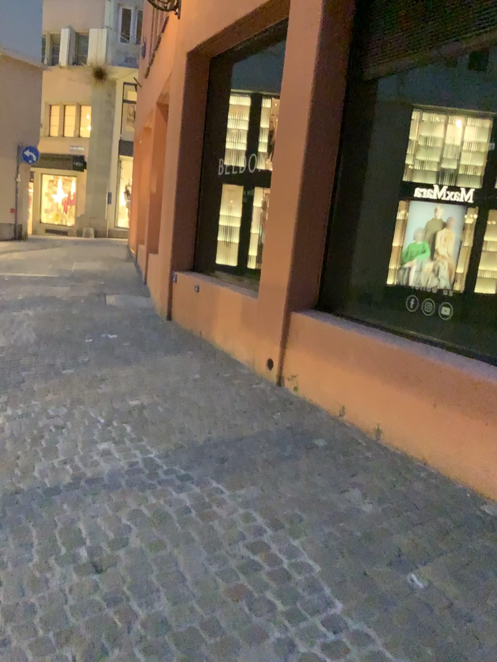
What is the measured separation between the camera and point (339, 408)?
396 centimetres

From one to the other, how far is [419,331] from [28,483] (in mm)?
2501

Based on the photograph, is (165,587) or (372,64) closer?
(165,587)

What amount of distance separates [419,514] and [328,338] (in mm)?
1681

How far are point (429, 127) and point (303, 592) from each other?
9.61ft

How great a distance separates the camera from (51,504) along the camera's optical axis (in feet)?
8.44

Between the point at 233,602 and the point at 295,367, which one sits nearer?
the point at 233,602

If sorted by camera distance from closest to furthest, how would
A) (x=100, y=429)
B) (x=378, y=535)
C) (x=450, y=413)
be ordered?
1. (x=378, y=535)
2. (x=450, y=413)
3. (x=100, y=429)

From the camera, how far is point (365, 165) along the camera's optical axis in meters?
4.20

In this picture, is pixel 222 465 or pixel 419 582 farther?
pixel 222 465

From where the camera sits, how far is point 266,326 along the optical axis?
4.82 meters

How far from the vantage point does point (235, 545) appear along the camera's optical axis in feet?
7.56

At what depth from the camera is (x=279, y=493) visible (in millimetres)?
2773

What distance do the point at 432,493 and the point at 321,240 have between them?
7.80 feet

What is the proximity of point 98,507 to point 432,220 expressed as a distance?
8.65 feet

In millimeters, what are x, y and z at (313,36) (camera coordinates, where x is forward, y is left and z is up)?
(4332, -516, 2259)

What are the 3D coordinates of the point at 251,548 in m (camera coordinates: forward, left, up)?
(2.29, -0.01, -0.93)

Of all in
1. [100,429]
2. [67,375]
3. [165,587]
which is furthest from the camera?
[67,375]

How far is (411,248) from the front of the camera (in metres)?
3.75

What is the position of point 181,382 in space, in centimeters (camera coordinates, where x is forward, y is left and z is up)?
(455, 55, -49)

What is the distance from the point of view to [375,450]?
11.0 feet

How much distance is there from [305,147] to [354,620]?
3.50 meters

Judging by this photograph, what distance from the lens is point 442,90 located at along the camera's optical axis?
11.5 ft
